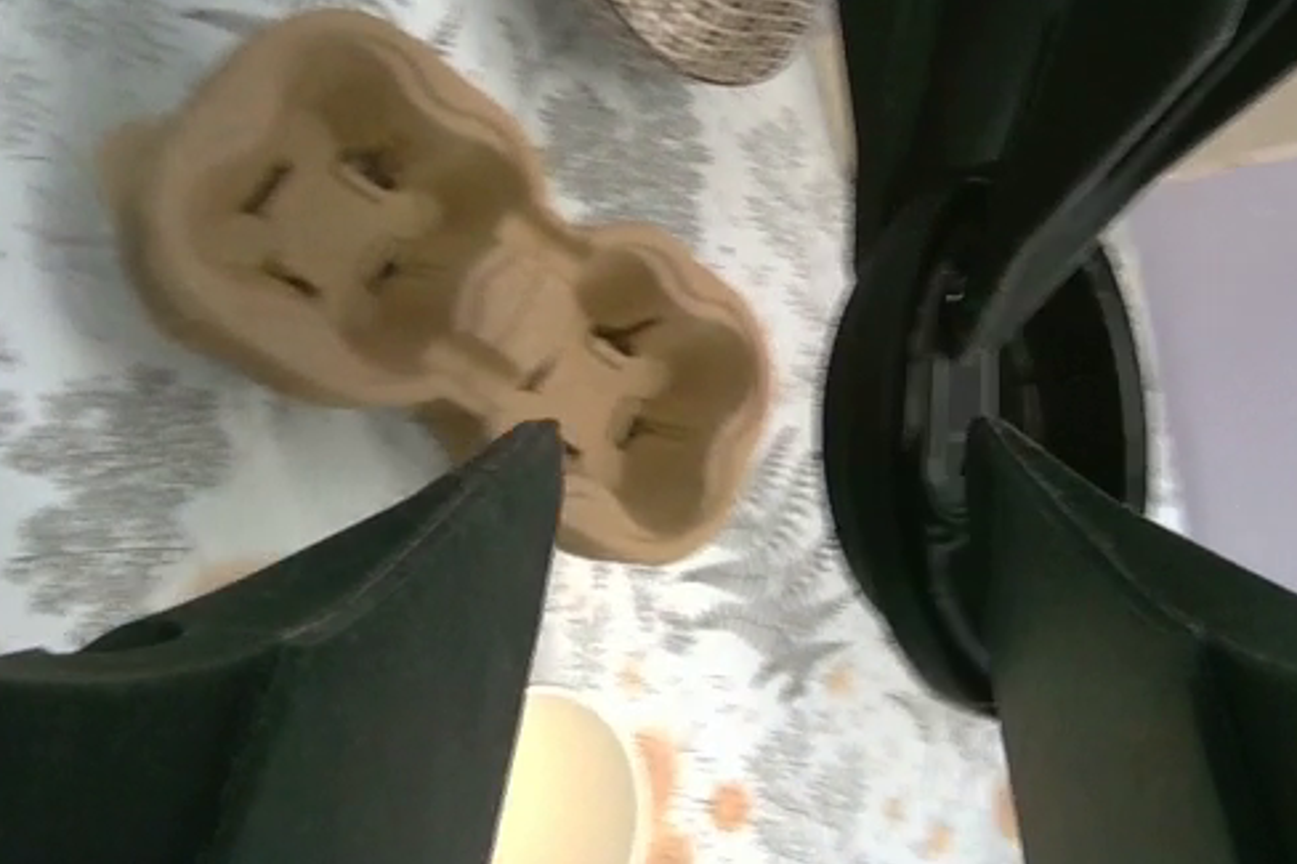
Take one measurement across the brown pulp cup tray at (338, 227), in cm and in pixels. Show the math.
Real span ~ 21.2 cm
Opposite edges: (167, 119), (755, 434)
Span in pixels = sqrt((755 - 167)**2 + (434 - 119)**2) = 667 px
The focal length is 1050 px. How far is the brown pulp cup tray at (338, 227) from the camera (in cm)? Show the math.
Depth = focal length * real span / span in pixels = 1050 * 21.2 / 667 = 33.4 cm
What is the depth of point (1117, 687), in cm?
8.5
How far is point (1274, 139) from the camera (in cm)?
38.7
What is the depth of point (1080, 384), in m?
0.201
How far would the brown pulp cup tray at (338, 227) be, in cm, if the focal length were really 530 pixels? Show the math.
Depth = focal length * real span / span in pixels = 530 * 21.2 / 667 = 16.8 cm
